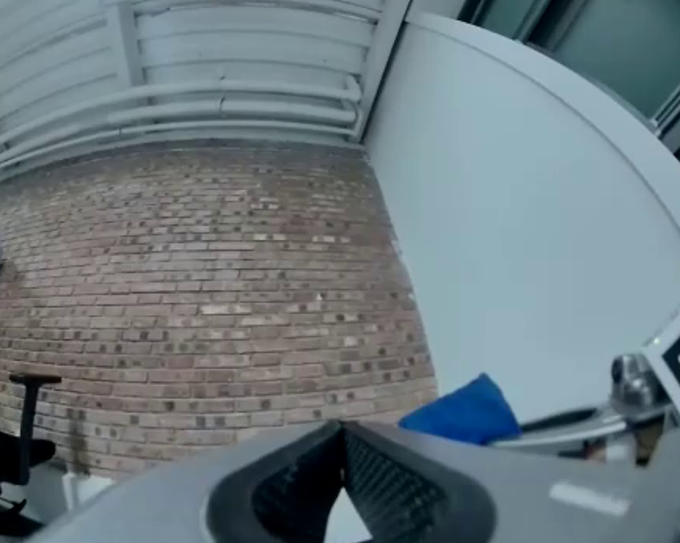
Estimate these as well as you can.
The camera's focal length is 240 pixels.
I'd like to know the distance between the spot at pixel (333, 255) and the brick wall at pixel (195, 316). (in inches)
Roughly 28.6 inches.
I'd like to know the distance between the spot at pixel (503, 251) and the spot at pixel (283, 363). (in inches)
Roughly 37.5 inches.
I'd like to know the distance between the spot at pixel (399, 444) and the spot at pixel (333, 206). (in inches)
Roughly 56.9 inches.
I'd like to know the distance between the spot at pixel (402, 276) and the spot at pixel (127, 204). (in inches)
Roughly 64.4 inches.
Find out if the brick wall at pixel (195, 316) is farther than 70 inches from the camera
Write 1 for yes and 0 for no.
0
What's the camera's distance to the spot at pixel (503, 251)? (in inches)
It's roughly 31.1 inches from the lens.
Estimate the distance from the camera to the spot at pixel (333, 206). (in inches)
56.7 inches or so.
